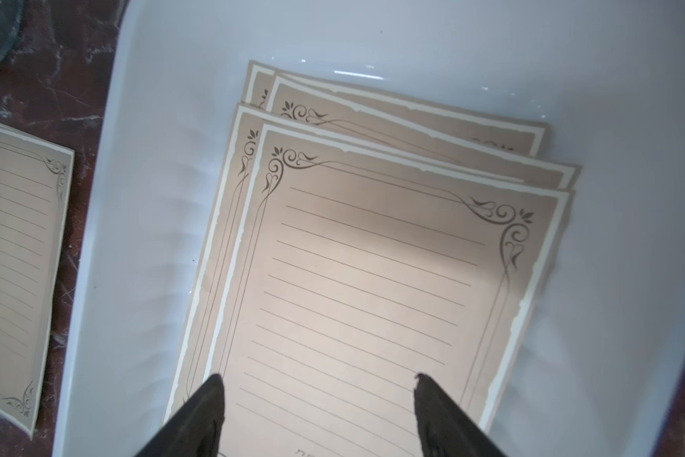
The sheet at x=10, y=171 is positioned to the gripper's left.
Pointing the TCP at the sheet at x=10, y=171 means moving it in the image up.
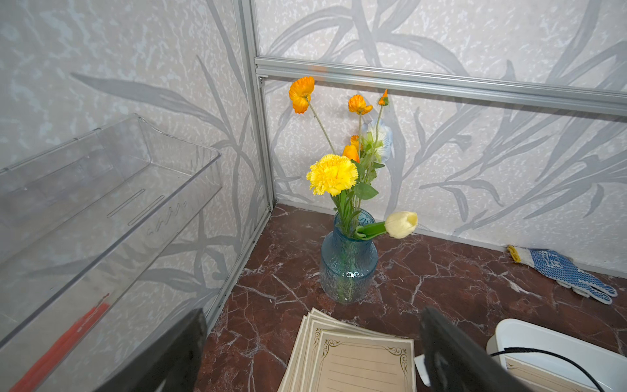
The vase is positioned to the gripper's right.
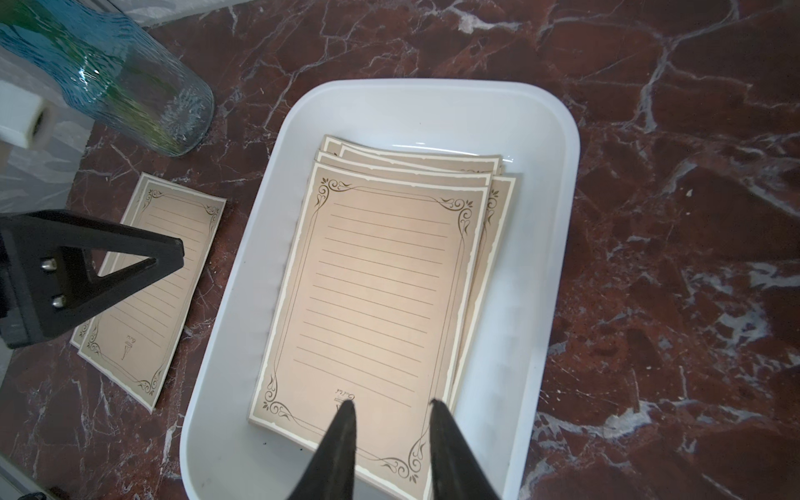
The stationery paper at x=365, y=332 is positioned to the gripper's left.
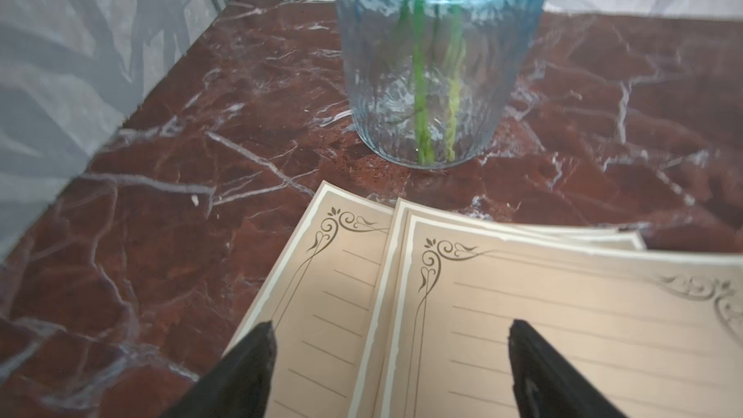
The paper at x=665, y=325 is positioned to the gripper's right.
